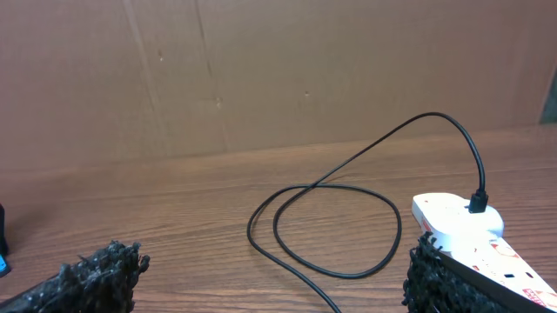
### From the wrist camera view, how far is the white adapter at pixel (466, 231) from the fingertips? Roughly is fine. Tell me briefly.
Approximately 27 cm.

